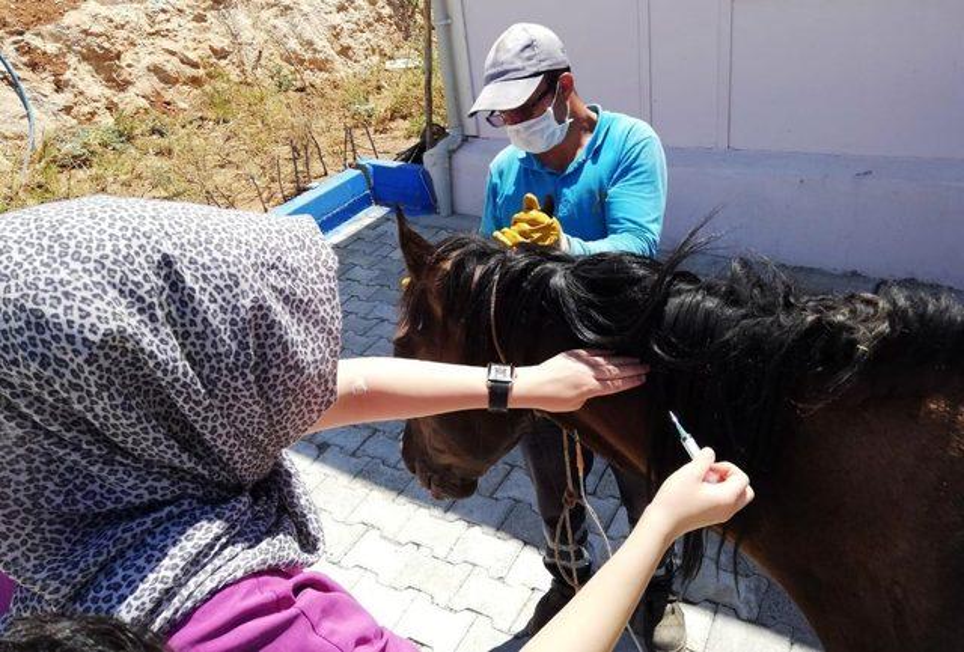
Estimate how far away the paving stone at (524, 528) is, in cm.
344.1
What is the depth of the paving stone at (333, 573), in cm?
333.8
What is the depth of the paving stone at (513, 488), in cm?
364.8
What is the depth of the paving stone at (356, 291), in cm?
568.8
